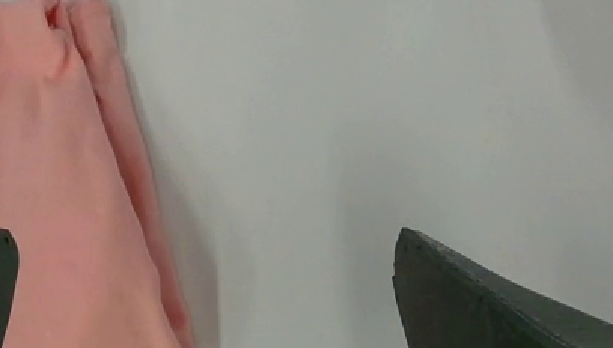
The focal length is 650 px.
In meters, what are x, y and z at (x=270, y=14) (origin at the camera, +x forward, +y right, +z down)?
(0.347, -0.020, -0.085)

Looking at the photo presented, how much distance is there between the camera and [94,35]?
34.9cm

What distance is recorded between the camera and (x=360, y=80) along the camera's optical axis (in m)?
0.325

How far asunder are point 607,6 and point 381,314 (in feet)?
0.572

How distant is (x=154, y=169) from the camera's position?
0.326 m

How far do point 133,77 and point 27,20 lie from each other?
0.073m

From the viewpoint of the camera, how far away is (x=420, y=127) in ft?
1.025

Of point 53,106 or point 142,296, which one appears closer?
point 142,296

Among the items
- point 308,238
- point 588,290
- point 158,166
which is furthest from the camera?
point 158,166

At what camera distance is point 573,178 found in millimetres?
294

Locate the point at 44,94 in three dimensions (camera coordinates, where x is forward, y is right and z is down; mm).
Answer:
(339, -144, -44)

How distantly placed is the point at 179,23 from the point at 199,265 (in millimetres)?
138

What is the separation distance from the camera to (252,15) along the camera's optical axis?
349mm

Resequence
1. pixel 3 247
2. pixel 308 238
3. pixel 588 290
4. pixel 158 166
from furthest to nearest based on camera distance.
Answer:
pixel 158 166
pixel 308 238
pixel 588 290
pixel 3 247

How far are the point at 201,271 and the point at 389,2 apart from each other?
0.540 ft

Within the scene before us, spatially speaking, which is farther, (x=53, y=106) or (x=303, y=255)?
(x=53, y=106)

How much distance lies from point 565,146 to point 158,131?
19.1 centimetres

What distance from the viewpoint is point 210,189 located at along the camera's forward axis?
0.318 m

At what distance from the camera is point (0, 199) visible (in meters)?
0.328

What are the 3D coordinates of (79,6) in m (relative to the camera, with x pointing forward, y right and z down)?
(0.359, -0.131, -0.096)

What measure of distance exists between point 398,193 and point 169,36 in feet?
0.500

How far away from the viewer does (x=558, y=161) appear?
29.7 cm

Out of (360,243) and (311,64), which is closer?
(360,243)
